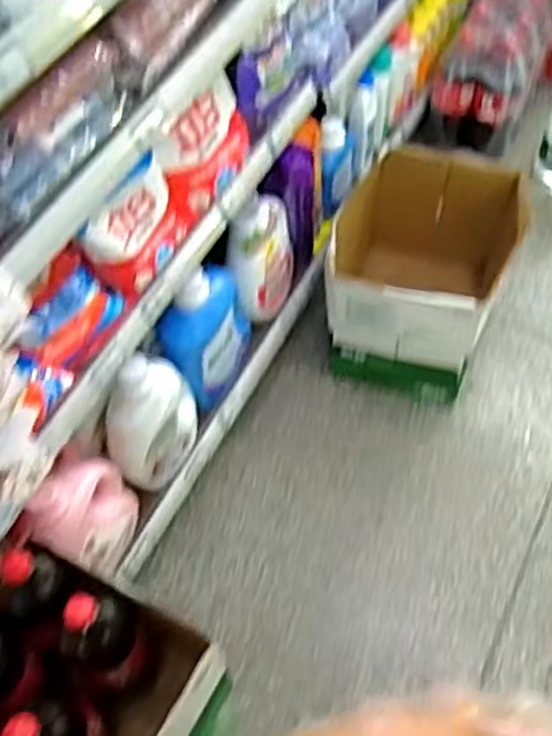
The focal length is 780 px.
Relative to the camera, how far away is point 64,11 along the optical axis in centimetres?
74.6

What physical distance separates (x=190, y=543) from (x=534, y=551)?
25.39 inches

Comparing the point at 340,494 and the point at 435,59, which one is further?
the point at 435,59

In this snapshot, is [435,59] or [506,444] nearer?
[506,444]

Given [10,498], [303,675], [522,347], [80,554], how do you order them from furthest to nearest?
[522,347] > [303,675] > [80,554] > [10,498]

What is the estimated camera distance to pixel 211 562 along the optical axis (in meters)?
1.467

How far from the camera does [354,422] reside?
1.596 meters

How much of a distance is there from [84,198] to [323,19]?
0.674 metres

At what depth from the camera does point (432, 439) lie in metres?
1.573

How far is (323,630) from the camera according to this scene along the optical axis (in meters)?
1.406

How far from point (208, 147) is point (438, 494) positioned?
2.600ft

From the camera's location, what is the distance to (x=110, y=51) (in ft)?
2.836

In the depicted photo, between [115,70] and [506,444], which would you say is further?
[506,444]

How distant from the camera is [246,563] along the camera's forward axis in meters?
1.462

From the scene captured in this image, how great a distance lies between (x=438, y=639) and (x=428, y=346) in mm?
531

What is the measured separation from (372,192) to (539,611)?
899 mm

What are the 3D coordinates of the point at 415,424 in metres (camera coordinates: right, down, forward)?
(0.286, 0.116, 1.589)

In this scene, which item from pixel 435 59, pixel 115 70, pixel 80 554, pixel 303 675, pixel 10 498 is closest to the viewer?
pixel 10 498

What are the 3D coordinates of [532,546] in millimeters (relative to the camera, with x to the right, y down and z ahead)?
(484, 336, 1457)

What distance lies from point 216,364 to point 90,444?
0.252m

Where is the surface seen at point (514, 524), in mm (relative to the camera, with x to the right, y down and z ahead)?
(456, 300, 1479)

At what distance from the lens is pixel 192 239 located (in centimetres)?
120.5

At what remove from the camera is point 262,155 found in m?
1.312
